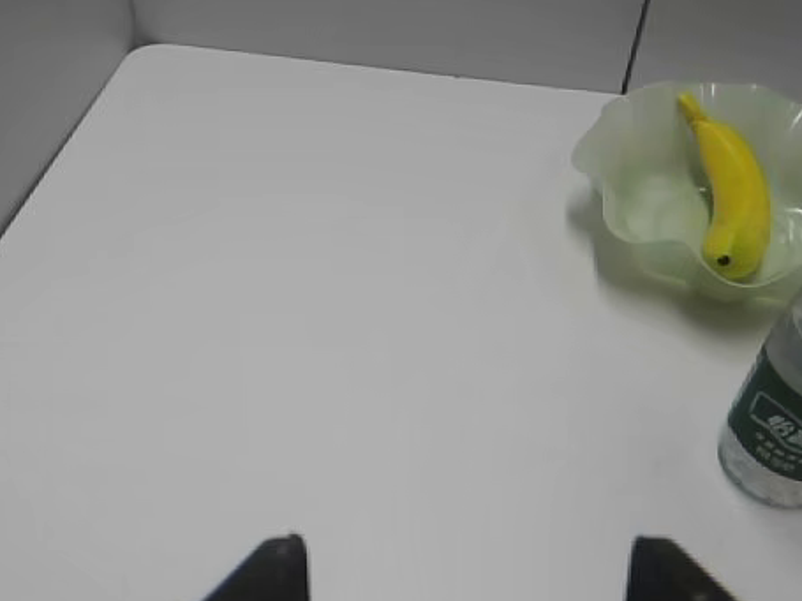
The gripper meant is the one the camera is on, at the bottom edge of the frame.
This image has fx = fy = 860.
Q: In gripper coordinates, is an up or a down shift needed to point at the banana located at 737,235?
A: Down.
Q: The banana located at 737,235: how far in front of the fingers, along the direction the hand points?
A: 15.1 in.
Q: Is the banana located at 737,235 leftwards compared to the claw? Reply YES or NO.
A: NO.
